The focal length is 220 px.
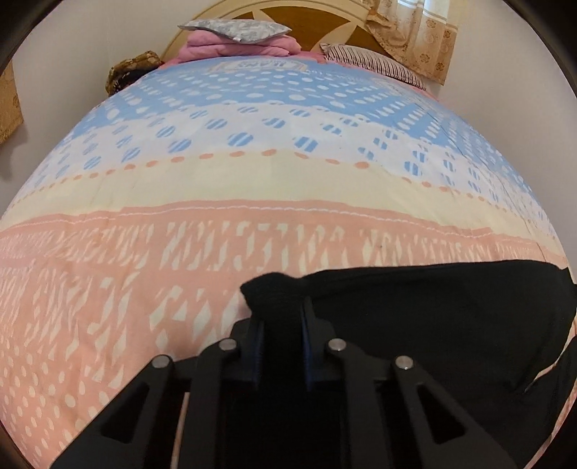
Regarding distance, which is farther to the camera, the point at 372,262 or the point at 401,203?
the point at 401,203

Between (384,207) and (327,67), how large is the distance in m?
0.811

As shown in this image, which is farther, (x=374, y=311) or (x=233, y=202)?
(x=233, y=202)

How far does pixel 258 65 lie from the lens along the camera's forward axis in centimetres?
54.0

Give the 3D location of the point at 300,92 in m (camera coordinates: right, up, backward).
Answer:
(0.036, 0.303, -0.357)

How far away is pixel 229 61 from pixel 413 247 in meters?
0.877

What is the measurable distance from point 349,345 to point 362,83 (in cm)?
75.3

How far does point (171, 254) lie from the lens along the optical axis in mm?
141

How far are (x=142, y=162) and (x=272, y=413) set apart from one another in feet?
0.840

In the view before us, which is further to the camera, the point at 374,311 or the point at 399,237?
the point at 399,237

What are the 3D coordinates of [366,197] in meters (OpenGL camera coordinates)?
(0.077, 0.045, -0.188)

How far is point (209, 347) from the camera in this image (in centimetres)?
7.3

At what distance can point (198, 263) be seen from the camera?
0.458 feet

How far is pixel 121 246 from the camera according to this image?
13.9cm

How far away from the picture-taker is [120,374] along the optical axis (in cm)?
9.0

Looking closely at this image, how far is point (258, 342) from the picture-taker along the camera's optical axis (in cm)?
8.0

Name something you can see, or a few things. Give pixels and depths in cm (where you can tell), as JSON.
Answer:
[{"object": "patterned bedspread", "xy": [252, 180], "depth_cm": 18.5}, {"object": "striped pillow", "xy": [375, 65]}, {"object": "grey pillow", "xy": [234, 28]}]

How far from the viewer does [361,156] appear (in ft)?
0.747
